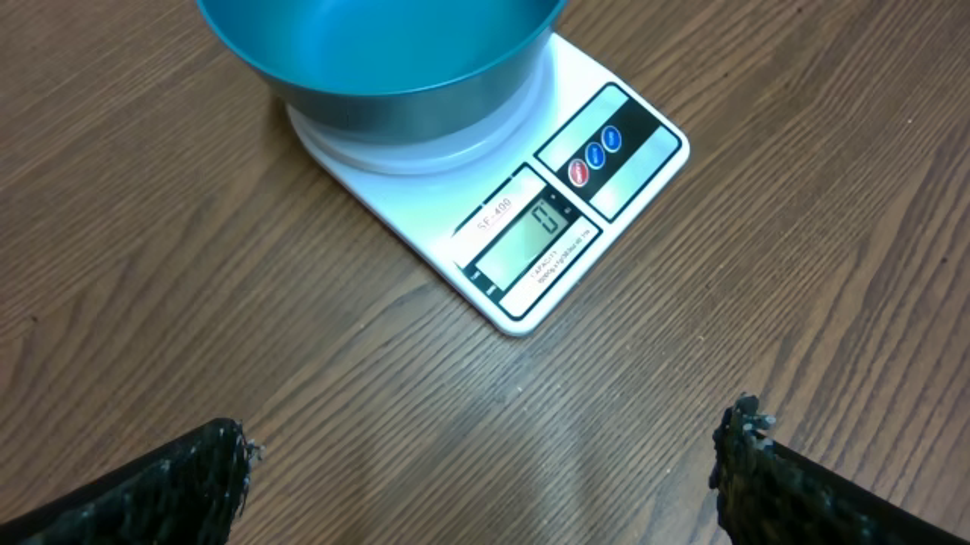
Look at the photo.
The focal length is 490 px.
Counting only the direction the gripper points, the white scale located at (510,197) is ahead of the jaw tips by 0.18 metres.
To bring the tool in line with the white scale located at (510,197), nudge it right.
